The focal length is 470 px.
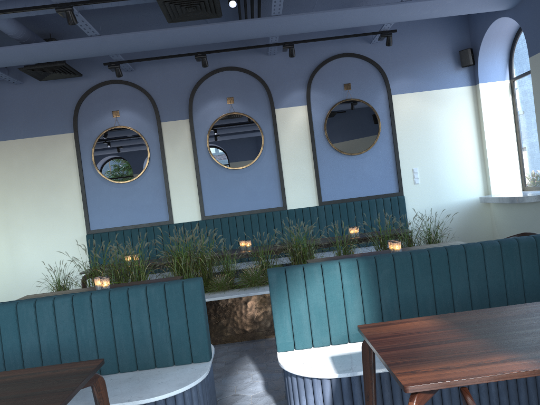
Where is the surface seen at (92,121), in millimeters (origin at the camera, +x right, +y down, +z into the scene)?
(-2655, -1208, 6977)

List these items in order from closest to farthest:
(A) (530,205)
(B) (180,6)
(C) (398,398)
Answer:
(C) (398,398)
(B) (180,6)
(A) (530,205)

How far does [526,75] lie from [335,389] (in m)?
6.01

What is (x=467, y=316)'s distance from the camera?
208cm

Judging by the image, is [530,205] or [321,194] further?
[321,194]

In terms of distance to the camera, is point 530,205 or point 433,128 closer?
point 530,205

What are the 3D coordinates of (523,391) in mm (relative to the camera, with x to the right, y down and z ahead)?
(1320, 980, 2430)

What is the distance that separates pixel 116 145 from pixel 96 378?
5.39m

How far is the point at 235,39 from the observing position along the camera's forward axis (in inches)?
231

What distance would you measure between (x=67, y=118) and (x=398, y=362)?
660 cm

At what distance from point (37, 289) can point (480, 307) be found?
6.34 metres

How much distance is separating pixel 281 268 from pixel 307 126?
4.53 metres

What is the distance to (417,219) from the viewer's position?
23.4 ft

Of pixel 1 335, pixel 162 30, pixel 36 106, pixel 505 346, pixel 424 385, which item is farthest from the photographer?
pixel 36 106

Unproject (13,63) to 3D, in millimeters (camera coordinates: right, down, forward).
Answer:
(-3123, -1702, 5705)

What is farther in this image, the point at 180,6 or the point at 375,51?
the point at 375,51

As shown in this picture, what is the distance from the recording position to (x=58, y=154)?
22.9 ft

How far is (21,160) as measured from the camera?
6.95 m

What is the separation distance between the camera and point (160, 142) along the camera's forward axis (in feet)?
22.9

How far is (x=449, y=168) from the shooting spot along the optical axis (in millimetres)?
7127

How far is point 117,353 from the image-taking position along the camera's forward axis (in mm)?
2783

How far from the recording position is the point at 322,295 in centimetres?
281

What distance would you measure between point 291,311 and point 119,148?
5.02 metres
